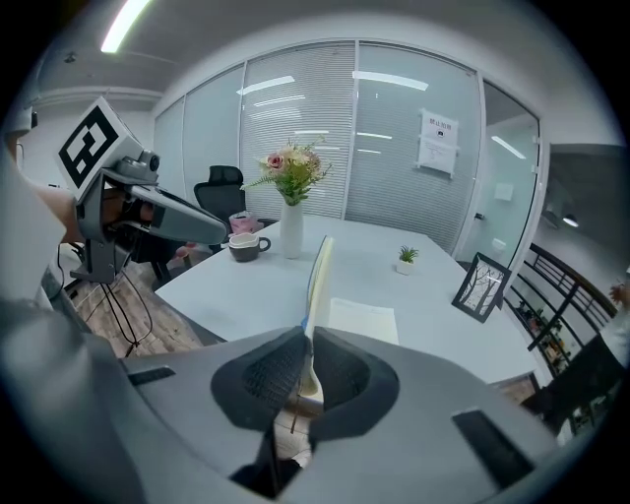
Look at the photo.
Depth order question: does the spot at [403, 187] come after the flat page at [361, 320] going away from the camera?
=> Yes.
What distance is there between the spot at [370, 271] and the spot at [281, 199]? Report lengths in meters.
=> 1.156m.
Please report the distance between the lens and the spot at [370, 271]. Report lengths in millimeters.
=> 445mm.
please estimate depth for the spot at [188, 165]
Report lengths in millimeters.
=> 1444mm.
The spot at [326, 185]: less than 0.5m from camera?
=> No.
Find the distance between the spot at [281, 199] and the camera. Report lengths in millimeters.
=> 1336mm.
